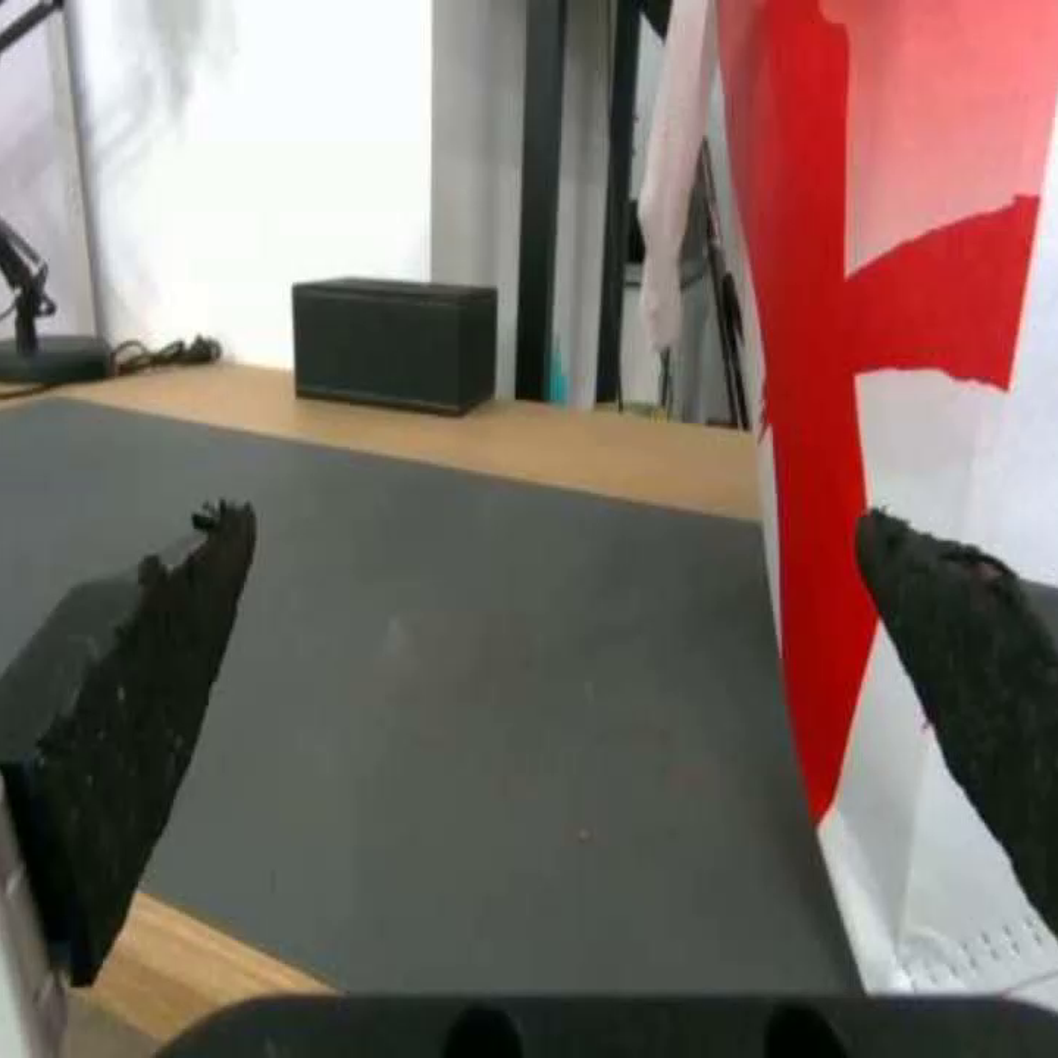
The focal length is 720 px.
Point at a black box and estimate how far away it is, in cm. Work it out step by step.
Position in the image: (394, 346)
Edge pixels: (293, 339), (495, 352)
Span in pixels = sqrt((495 - 293)^2 + (352 - 339)^2) = 202 px
Real span ≈ 22.5 cm
Depth = focal length * real span / span in pixels = 720 * 22.5 / 202 = 80.2 cm
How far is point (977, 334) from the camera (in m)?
0.168
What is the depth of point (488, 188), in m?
0.981
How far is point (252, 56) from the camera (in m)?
0.881
